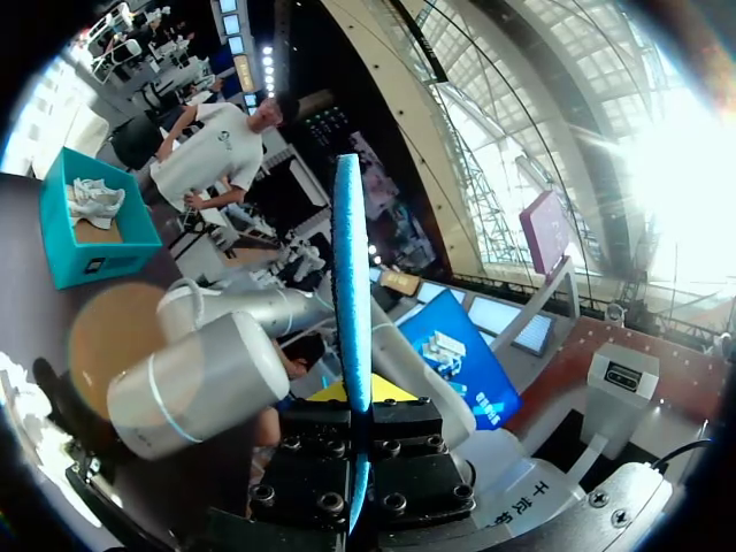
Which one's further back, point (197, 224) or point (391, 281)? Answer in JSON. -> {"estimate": "point (391, 281)"}
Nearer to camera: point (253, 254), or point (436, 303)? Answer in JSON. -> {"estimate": "point (436, 303)"}
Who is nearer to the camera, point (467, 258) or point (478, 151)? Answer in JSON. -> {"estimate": "point (478, 151)"}
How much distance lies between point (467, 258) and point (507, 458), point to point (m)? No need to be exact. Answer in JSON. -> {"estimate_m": 5.7}
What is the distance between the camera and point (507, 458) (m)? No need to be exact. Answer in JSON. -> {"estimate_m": 0.4}
